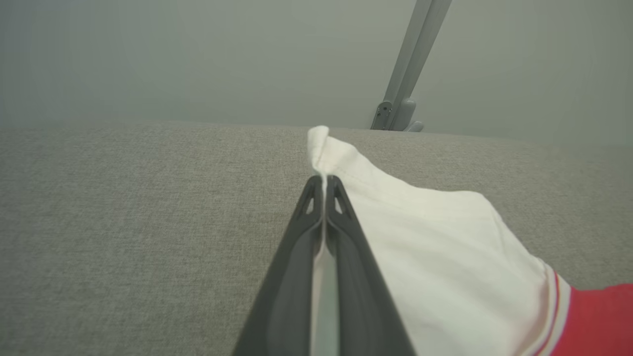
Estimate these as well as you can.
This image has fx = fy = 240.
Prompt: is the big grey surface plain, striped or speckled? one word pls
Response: speckled

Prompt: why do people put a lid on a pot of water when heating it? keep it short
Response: so it boils faster

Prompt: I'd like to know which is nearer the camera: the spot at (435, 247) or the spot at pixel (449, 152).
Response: spot at (435, 247)

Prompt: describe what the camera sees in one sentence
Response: A dark two-fingered gripper is at a raised fold of white cloth with a red section at the right, over a grey textured surface with a pale wall or panel behind.

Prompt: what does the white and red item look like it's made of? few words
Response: soft woven or knit fabric

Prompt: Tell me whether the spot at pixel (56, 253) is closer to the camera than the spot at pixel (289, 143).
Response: Yes.

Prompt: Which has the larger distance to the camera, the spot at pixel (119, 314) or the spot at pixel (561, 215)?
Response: spot at pixel (561, 215)

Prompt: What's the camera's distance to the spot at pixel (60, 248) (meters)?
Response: 0.128

